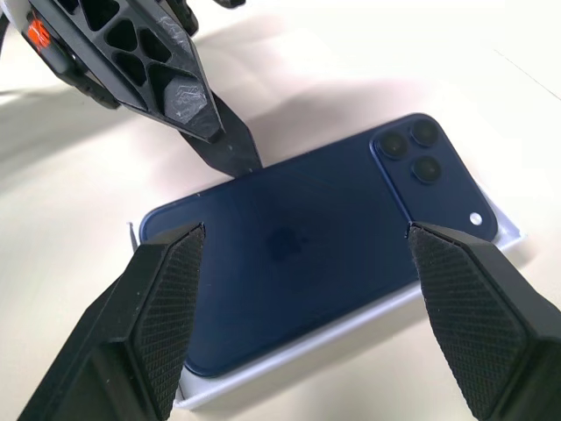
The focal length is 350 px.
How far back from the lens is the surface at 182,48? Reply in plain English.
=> The photo places the surface at 182,48 at a depth of 10.4 cm.
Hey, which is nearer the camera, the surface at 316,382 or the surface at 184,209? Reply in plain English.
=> Of the surface at 316,382 and the surface at 184,209, the camera is closer to the surface at 316,382.
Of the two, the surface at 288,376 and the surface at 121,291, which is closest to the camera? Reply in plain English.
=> Between the surface at 288,376 and the surface at 121,291, the one more in the foreground is the surface at 121,291.
